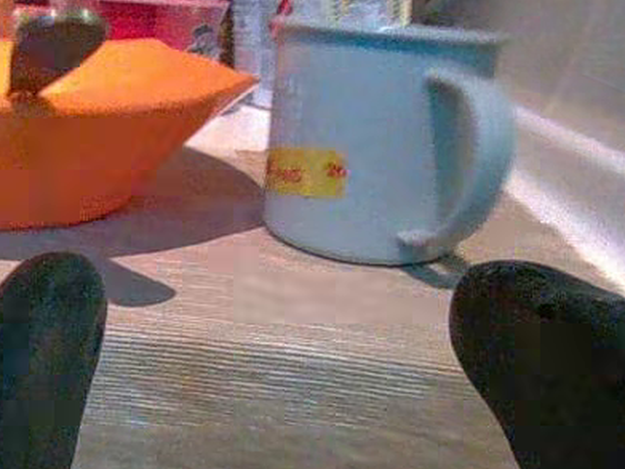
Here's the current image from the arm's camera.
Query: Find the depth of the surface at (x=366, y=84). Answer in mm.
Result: 207
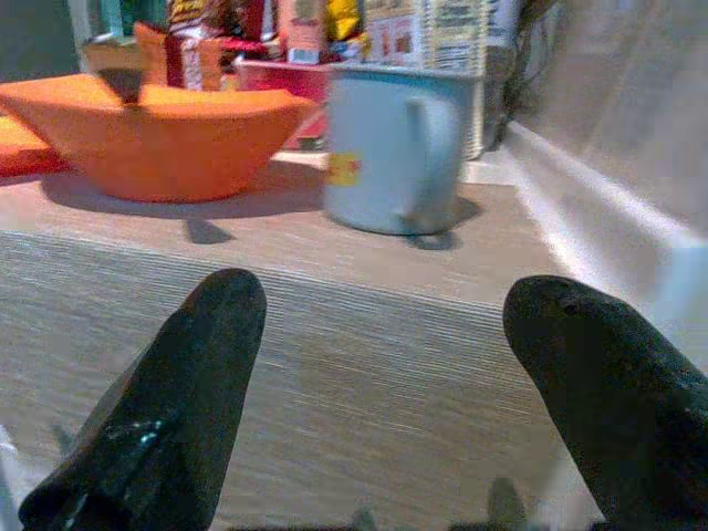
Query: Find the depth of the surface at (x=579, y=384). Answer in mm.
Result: 78
